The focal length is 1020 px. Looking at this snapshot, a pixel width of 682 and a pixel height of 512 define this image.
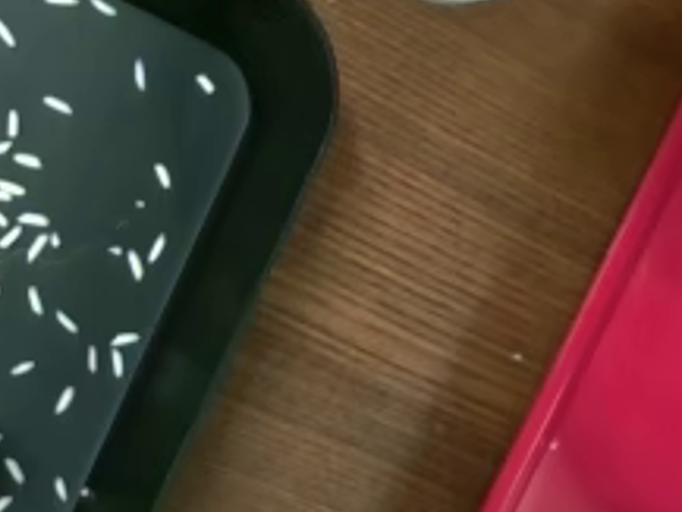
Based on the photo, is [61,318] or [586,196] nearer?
[61,318]

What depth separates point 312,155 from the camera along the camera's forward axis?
20.4 centimetres

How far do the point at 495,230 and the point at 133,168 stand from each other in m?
0.090

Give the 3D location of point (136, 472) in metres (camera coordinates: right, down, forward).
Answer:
(-0.045, 0.048, 0.220)

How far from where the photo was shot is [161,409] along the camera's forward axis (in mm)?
222

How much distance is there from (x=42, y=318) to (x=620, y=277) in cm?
14.3

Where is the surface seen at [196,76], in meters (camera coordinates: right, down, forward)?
(-0.033, -0.041, 0.232)

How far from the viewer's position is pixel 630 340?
265mm

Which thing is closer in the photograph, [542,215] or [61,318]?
[61,318]

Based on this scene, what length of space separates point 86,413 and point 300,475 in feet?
0.178

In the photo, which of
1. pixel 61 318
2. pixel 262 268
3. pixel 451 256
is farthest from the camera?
pixel 451 256

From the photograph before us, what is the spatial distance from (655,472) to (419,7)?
133 mm

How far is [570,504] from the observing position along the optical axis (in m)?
0.264

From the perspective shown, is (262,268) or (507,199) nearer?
(262,268)

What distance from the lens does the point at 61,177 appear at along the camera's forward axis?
0.226 m

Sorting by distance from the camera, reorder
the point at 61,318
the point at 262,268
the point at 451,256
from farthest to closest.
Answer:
1. the point at 451,256
2. the point at 61,318
3. the point at 262,268

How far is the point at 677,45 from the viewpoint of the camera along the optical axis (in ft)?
0.871

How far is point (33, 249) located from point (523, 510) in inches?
5.42

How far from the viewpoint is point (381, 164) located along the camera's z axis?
24.8cm

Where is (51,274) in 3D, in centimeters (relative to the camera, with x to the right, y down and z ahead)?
(-6.6, 0.4, 22.7)

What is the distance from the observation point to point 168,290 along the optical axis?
0.766 ft

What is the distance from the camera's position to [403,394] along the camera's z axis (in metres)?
0.253

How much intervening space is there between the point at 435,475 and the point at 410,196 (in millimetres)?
70
